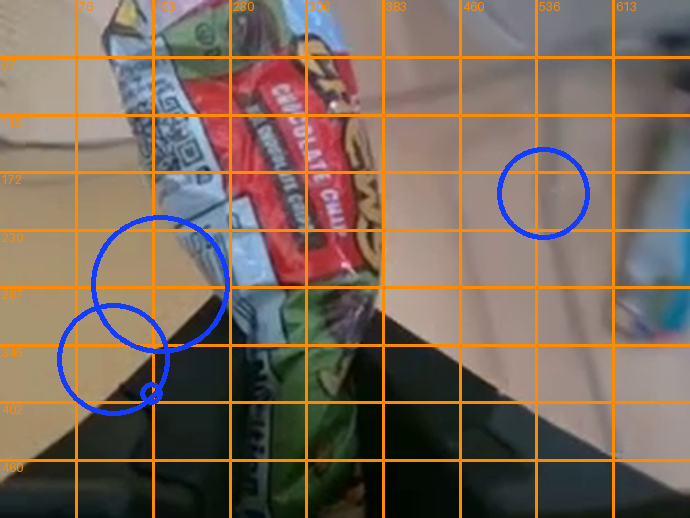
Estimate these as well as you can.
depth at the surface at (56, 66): 337 millimetres
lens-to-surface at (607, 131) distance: 432 millimetres
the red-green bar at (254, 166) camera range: 86 millimetres
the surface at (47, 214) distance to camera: 328 millimetres
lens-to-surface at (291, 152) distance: 87 millimetres
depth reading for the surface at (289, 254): 85 millimetres
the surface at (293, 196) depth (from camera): 86 millimetres
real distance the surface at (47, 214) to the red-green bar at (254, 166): 274 millimetres
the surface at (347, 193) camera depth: 88 millimetres
